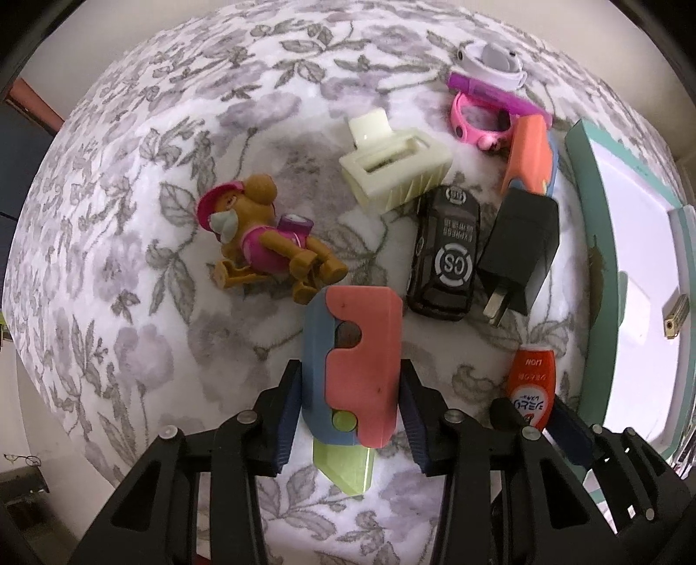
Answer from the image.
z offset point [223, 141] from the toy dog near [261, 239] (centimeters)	4.8
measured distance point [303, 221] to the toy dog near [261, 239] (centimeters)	2.5
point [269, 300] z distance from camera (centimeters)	13.9
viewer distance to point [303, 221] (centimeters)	12.3
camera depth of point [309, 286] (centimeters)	12.0
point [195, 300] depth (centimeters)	14.2
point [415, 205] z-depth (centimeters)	14.1
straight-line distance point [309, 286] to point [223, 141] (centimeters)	13.6
